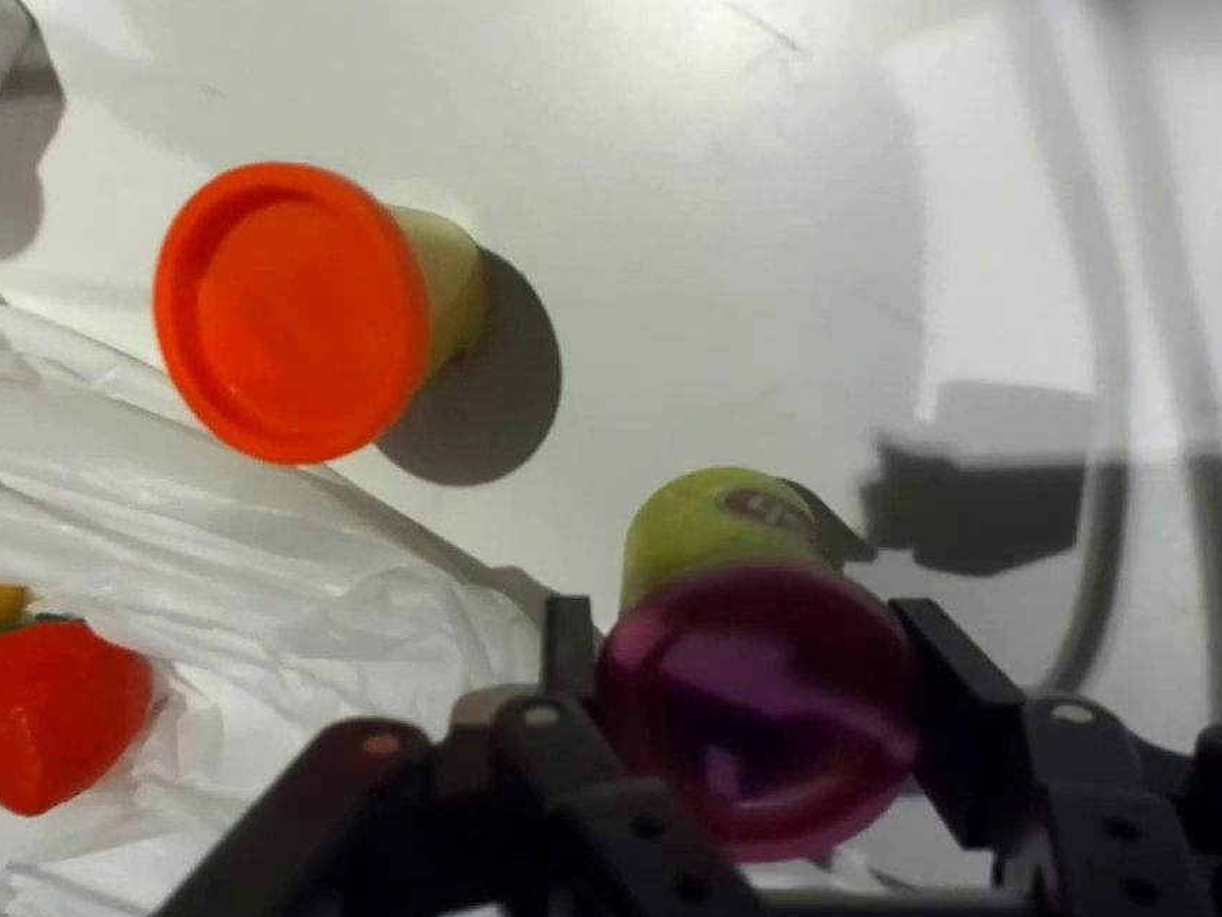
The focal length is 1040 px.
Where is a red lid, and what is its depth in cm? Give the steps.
Position in the image: (293, 289)
Edge pixels: (292, 165), (292, 464)
Size in the image = 464 − 165 = 299 px
Actual size ≈ 5.0 cm
Distance = focal length × actual size / size in the image = 1040 × 5.0 / 299 = 17.4 cm
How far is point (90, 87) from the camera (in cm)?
24.1
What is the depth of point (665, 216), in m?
0.208
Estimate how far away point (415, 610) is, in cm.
22.2
